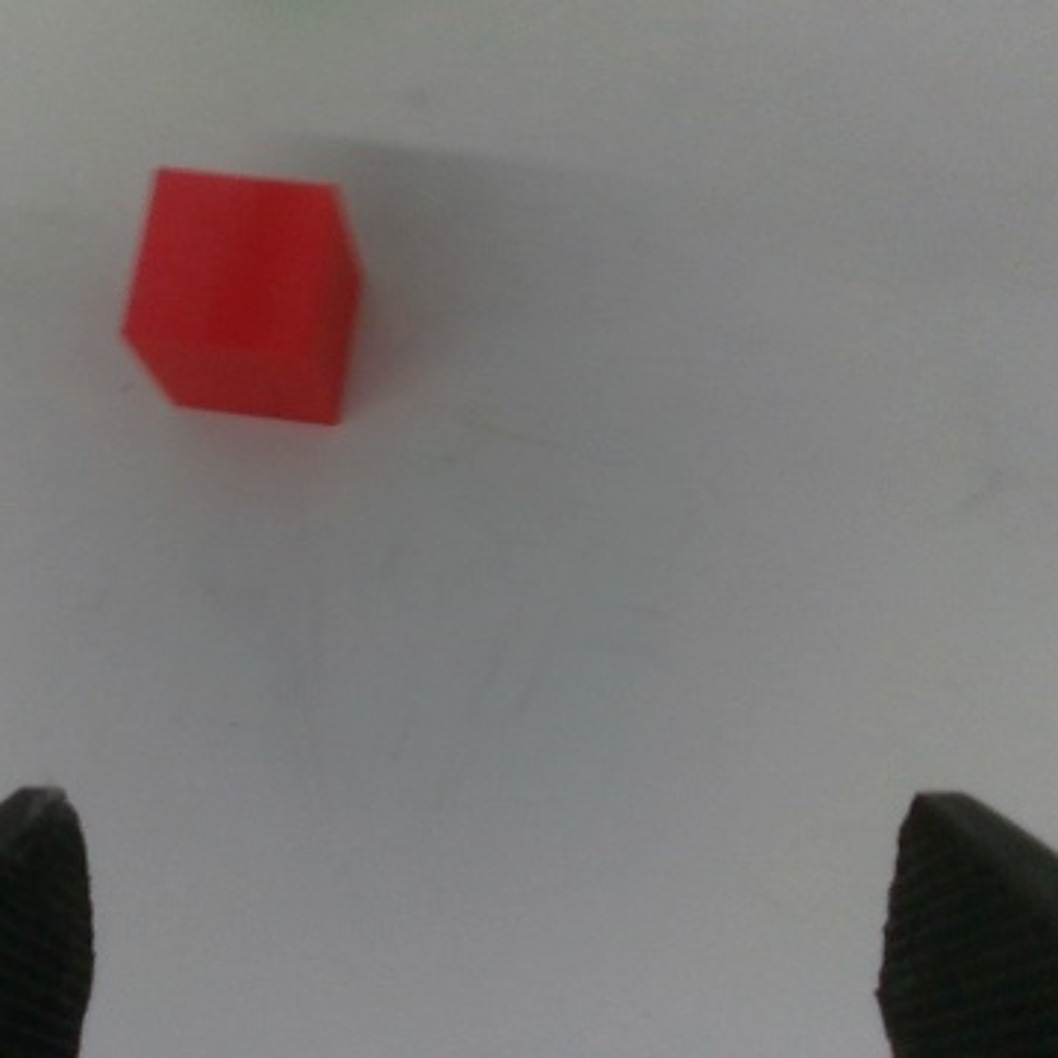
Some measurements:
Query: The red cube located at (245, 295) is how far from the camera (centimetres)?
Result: 34.1 cm
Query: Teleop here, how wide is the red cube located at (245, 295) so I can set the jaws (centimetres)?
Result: 6.6 cm
